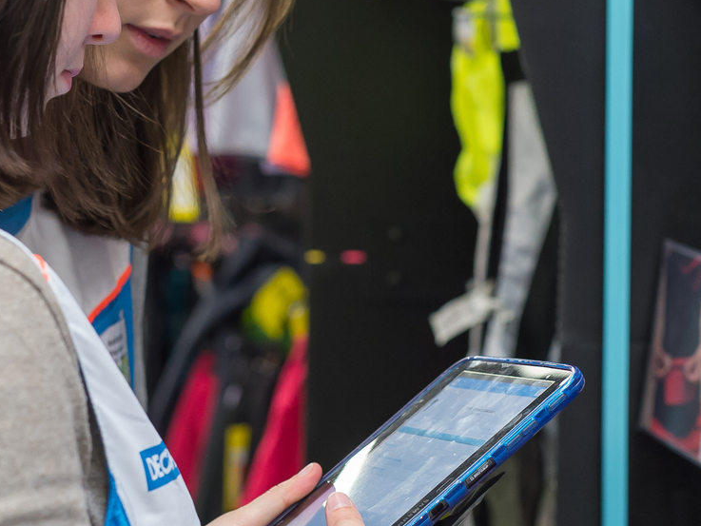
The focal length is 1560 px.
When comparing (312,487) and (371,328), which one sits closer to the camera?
(312,487)

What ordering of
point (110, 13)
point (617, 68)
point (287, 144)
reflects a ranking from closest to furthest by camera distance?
point (110, 13)
point (617, 68)
point (287, 144)

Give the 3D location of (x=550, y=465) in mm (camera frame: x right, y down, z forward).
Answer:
(365, 370, 2839)

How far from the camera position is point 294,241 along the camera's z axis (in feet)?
13.6

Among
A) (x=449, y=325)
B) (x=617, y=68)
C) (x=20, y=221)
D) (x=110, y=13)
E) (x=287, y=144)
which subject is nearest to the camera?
(x=110, y=13)

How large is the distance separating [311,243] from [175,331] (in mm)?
1443

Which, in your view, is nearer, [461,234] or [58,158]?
[58,158]

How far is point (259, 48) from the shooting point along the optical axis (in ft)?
5.62

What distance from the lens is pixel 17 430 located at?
78cm

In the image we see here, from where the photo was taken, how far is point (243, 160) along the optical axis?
13.4 ft

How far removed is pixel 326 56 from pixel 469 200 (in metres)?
0.40

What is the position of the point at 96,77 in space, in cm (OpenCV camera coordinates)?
(-25, -18, 153)

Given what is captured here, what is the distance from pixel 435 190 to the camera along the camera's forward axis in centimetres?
322

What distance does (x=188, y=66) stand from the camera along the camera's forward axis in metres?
1.72

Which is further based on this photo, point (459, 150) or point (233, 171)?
point (233, 171)

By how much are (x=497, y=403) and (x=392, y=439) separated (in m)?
0.12

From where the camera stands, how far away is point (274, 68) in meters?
3.78

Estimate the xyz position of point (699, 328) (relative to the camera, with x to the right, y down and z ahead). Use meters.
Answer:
(0.44, 0.08, 1.95)

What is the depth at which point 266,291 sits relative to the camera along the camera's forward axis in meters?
3.98

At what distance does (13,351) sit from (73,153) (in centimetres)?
79

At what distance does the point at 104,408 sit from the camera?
0.88 m

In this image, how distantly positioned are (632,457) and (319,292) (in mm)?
1172

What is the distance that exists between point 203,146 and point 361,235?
57.4 inches
